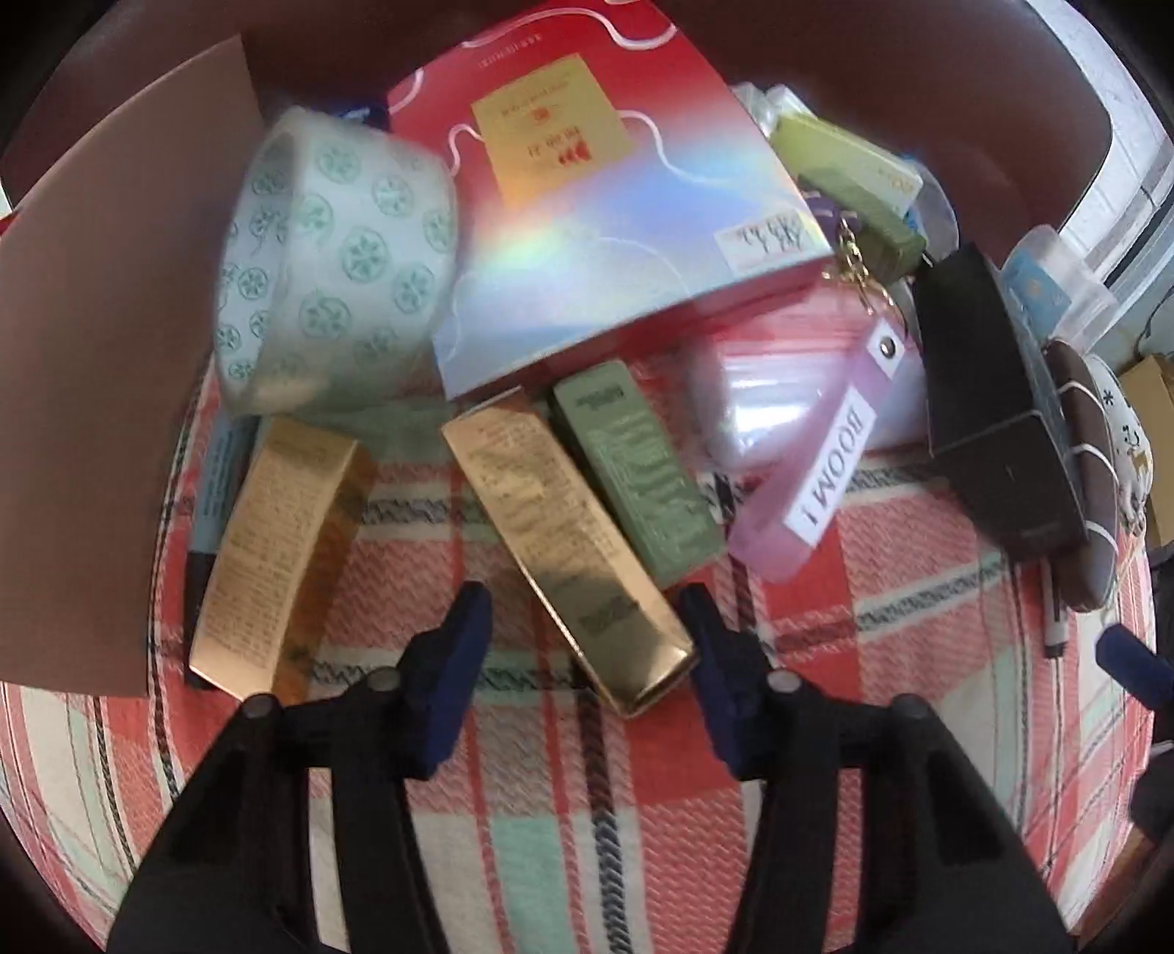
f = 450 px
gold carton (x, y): (x=565, y=543)
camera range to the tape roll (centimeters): 8
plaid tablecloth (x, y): (x=660, y=844)
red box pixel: (x=602, y=220)
